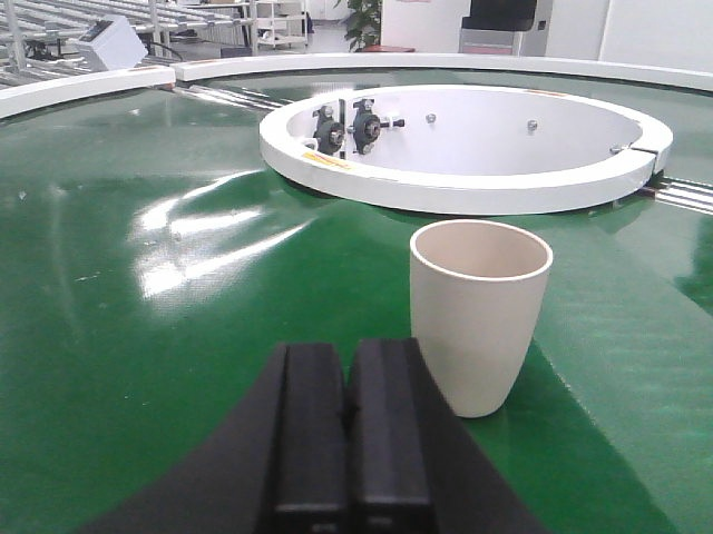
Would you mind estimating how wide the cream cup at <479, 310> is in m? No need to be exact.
0.07 metres
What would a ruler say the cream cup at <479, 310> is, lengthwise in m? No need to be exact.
0.12 metres
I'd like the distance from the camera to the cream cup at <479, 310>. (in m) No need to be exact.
0.28 metres
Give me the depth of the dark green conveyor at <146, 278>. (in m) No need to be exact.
0.47 metres
